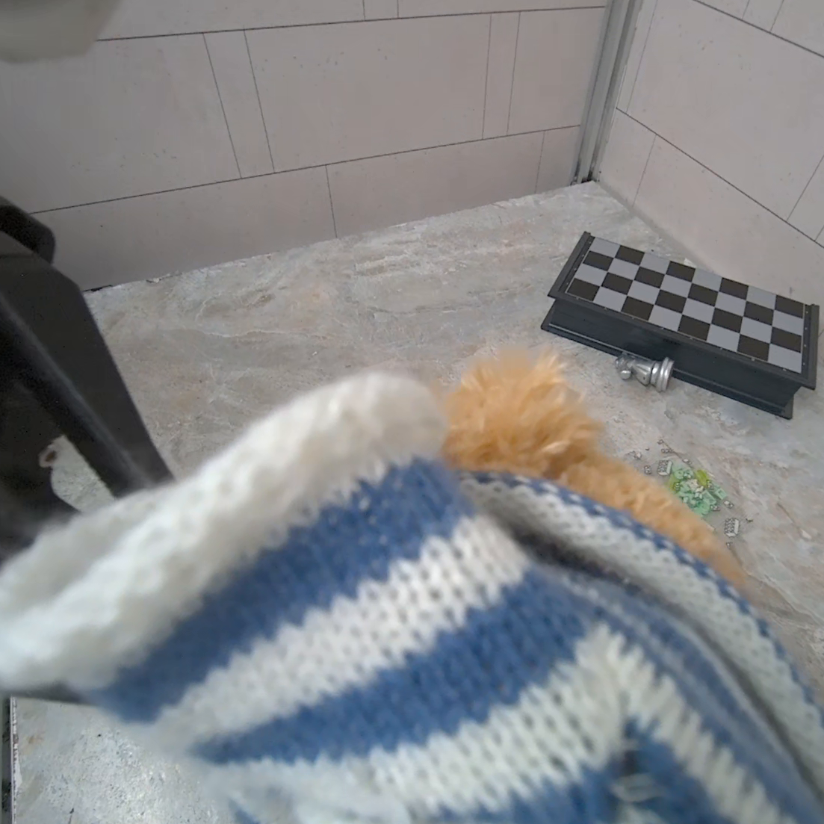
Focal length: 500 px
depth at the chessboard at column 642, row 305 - 48.8 centimeters
